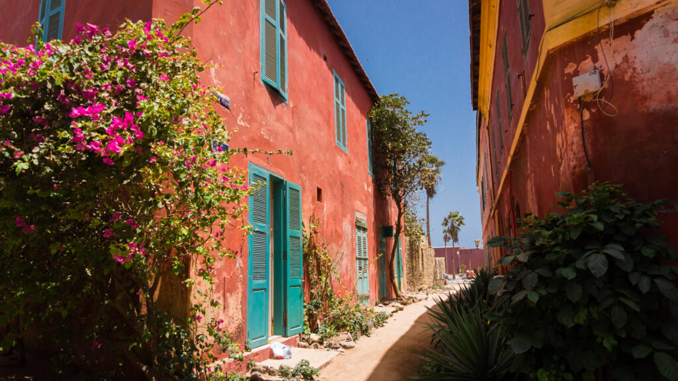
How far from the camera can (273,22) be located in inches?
255

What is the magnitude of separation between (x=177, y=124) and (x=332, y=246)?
527 cm

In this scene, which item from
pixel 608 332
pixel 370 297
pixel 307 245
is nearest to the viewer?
pixel 608 332

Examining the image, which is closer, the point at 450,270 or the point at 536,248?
the point at 536,248

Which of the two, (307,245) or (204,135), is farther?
(307,245)

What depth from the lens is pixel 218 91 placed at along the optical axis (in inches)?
154

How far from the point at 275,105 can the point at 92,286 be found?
3546 mm

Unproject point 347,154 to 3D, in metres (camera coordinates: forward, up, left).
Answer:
(9.78, 0.84, -0.21)

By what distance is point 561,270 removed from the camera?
2527 millimetres

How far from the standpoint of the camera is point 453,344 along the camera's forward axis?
406 centimetres

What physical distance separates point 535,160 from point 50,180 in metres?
4.40

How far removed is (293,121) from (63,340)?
4.32 meters

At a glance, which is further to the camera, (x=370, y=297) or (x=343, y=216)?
(x=370, y=297)

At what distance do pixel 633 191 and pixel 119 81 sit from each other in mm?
3714

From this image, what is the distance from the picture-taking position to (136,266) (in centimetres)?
352

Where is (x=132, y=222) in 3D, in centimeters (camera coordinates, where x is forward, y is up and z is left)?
(322, -25, 160)

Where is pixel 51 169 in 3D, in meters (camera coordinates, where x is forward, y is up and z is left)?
(2.87, 0.15, 1.99)

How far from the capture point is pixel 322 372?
5316mm

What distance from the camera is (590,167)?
114 inches

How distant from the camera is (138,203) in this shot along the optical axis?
129 inches

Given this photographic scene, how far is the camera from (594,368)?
240 centimetres

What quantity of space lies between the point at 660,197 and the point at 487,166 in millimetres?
10879

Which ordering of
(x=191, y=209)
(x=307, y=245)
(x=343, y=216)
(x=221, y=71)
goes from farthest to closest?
(x=343, y=216) → (x=307, y=245) → (x=221, y=71) → (x=191, y=209)
